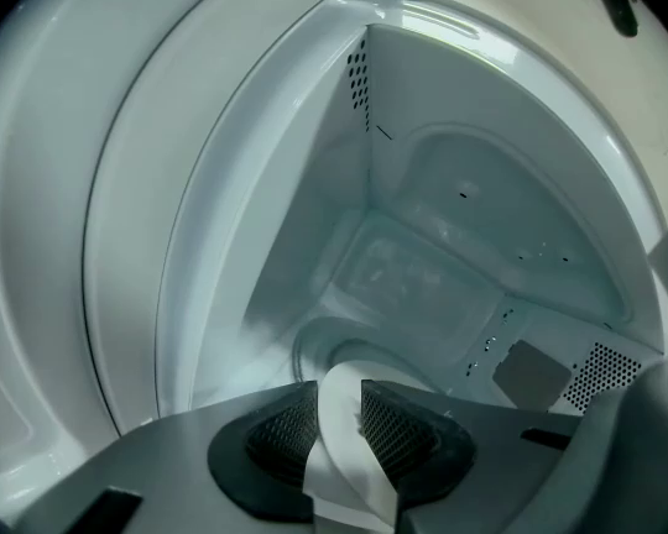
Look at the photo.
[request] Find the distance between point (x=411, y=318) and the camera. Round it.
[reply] 29 cm
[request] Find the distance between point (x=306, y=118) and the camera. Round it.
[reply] 5 cm
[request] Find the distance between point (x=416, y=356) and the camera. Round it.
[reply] 27 cm
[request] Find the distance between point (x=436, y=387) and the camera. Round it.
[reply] 20 cm
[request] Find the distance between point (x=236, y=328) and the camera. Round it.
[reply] 8 cm
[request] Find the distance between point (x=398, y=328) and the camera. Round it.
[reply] 29 cm
